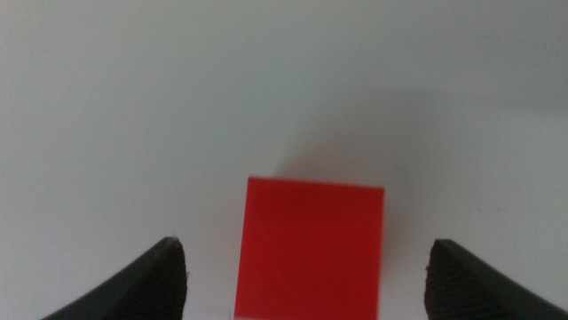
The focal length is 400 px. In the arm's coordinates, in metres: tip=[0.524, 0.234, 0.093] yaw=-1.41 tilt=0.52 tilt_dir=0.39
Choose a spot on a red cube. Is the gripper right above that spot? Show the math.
Red cube: pixel (311, 247)
Spot straight below the gripper: (311, 259)
Error right in the picture ≈ 0.000 m
Error up in the picture ≈ 0.004 m
Picture right, in the arm's axes = (cos(yaw), sin(yaw)) = (cos(-1.41), sin(-1.41)) = (0.160, -0.987)
Picture up, in the arm's axes = (-sin(yaw), cos(yaw)) = (0.987, 0.160)
Move = error right · picture right + error up · picture up = 0.000 · (0.160, -0.987) + 0.004 · (0.987, 0.160) = (0.004, 0.001) m
Target = tip + move = (0.524, 0.234) + (0.004, 0.001) = (0.528, 0.235) m
Distance to move = √(0.004² + 0.001²) = 0.004 m
Lined up (within 0.02 m)? 0.004 < 0.02, so yes
